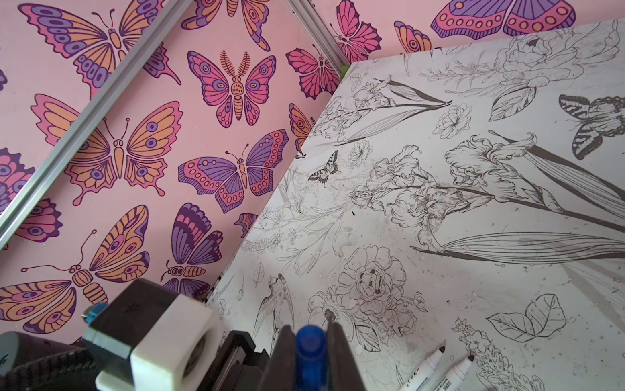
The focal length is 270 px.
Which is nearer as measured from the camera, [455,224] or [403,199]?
[455,224]

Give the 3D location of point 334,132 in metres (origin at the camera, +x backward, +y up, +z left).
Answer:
(-0.638, 0.140, -0.052)

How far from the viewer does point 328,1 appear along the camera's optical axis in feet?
2.089

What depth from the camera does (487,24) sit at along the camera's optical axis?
1.543ft

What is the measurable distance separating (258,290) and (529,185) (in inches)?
18.66

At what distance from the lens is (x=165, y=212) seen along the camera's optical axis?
2.053ft

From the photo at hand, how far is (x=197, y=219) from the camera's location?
0.670 m

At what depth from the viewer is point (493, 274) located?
1.030 ft

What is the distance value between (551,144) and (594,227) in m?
0.107

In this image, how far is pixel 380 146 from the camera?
0.521m

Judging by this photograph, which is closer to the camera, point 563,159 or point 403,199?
point 563,159

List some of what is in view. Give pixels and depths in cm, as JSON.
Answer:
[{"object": "blue cap", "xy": [309, 363], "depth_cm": 8.7}]

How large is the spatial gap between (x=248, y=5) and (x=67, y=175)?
1.661 feet

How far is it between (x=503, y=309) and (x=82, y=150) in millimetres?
709

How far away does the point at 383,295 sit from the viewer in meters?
0.383

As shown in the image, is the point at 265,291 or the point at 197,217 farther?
the point at 197,217

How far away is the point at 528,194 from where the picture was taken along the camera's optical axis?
32.8 centimetres

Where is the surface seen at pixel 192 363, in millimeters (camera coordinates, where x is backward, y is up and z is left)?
(-124, -70, 54)
